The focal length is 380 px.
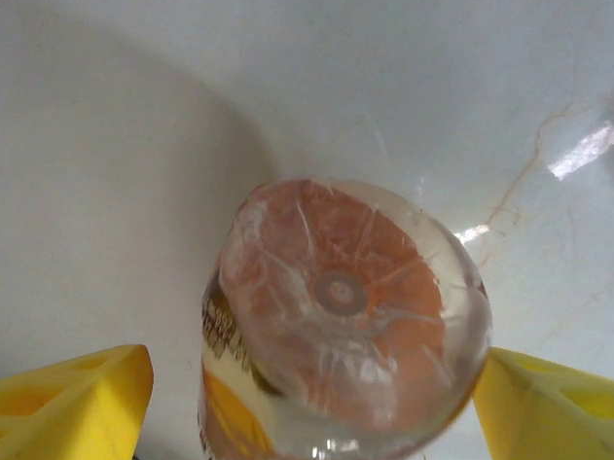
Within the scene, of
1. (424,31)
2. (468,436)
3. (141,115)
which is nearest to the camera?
(424,31)

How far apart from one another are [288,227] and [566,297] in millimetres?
92

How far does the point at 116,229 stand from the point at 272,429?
89 millimetres

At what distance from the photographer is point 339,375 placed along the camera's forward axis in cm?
6.8

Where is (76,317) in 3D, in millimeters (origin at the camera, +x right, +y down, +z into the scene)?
(-95, 36, 156)

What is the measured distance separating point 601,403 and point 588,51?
71mm

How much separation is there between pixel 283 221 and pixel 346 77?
38 millimetres

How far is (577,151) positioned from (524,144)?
1.2 centimetres

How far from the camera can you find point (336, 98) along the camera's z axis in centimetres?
9.3

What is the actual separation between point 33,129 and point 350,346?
109 millimetres

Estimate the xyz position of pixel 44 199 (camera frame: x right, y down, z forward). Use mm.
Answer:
(-86, -10, 124)

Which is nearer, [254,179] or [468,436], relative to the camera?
[254,179]

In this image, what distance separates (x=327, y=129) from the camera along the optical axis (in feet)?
0.321

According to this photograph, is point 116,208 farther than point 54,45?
Yes

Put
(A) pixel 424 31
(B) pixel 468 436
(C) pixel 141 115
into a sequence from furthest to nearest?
(B) pixel 468 436 > (C) pixel 141 115 > (A) pixel 424 31

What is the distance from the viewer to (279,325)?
0.072m

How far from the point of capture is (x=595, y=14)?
0.249 feet

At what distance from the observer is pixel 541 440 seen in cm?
6.9

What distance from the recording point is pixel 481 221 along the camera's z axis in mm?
105

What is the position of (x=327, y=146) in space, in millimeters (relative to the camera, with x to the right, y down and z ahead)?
(5, -22, 100)

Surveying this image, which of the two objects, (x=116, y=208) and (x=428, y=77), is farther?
(x=116, y=208)

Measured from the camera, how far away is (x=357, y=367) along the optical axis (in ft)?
0.225

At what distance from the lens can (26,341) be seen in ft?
0.561
